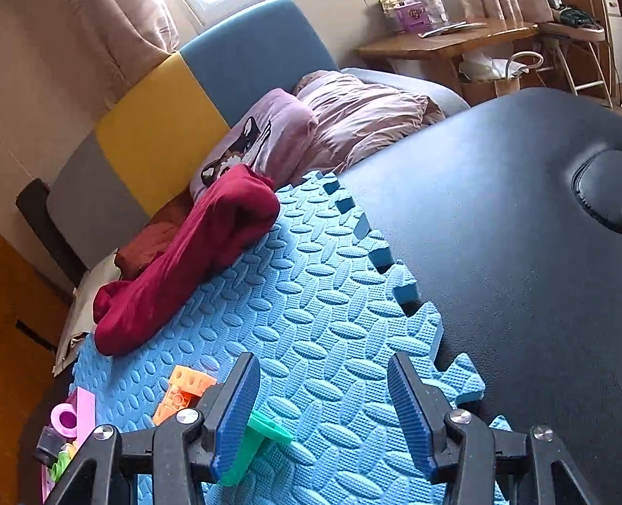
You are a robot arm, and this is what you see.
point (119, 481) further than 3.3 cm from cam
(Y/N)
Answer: Y
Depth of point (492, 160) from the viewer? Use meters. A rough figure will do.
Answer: 0.26 m
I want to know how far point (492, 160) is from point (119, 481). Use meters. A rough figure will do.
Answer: 0.36 m
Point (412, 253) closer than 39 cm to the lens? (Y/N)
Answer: Y
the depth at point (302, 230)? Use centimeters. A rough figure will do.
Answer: 31 cm
